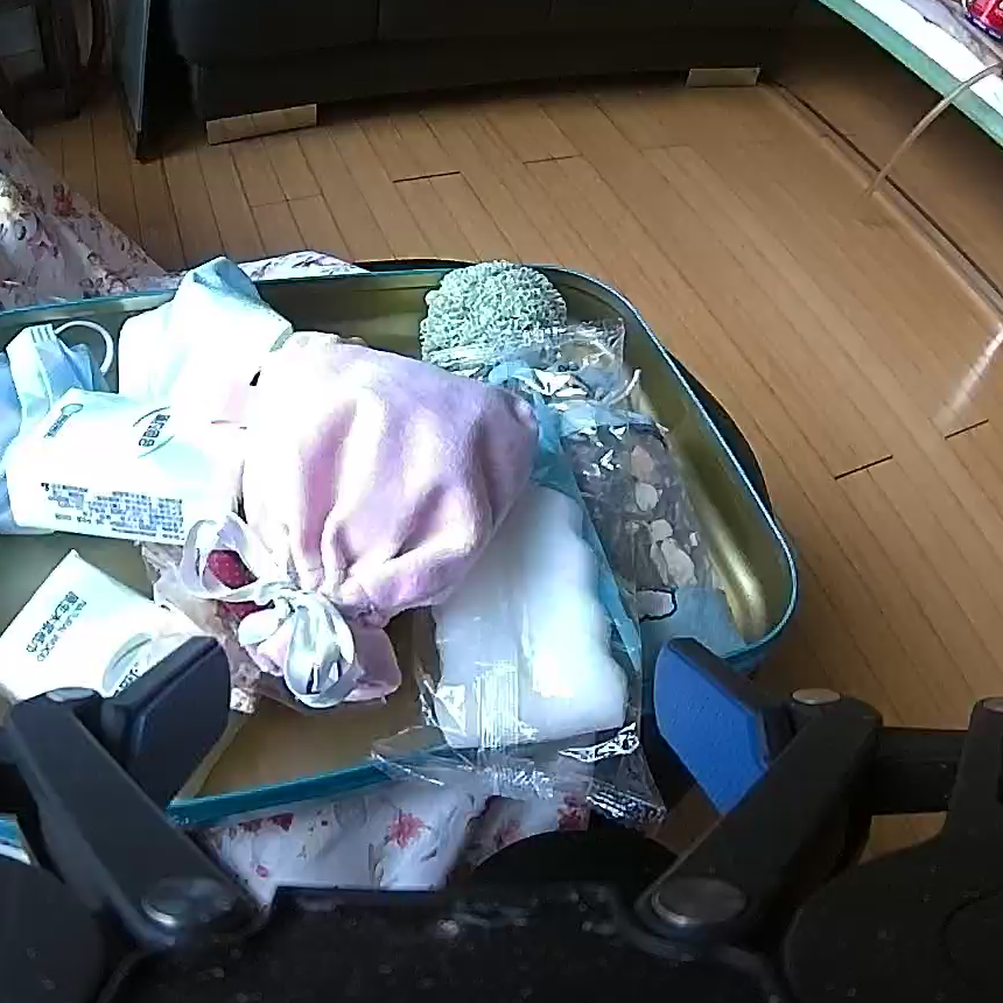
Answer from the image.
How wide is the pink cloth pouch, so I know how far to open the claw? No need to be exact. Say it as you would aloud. three inches
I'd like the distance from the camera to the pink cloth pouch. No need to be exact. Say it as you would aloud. nine inches
